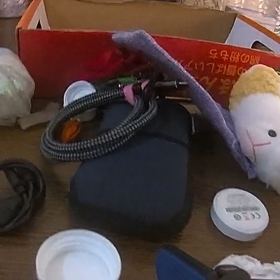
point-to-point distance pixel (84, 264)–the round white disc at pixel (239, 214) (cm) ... 10.8
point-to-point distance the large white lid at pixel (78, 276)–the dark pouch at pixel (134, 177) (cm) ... 6.9
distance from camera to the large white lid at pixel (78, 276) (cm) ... 14.7
